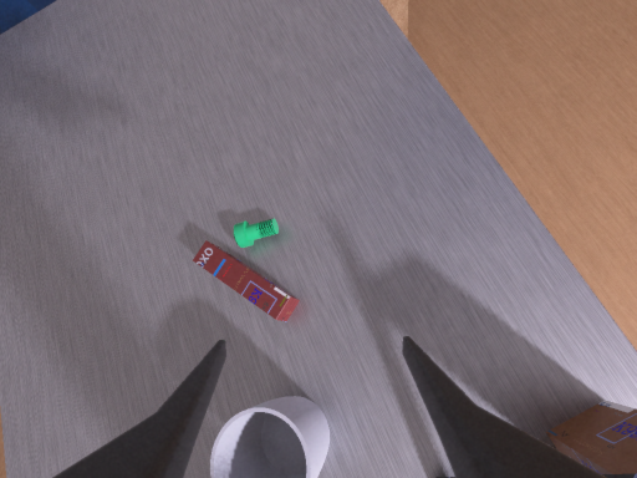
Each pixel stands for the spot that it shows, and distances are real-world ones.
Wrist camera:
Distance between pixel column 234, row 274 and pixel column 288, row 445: 0.19 metres
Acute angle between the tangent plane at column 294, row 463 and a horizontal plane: 0 deg
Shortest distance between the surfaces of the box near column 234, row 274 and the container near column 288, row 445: 0.08 metres
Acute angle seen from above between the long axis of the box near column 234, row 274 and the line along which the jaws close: 34 deg
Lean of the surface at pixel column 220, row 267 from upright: 90 deg
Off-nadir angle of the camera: 21 deg
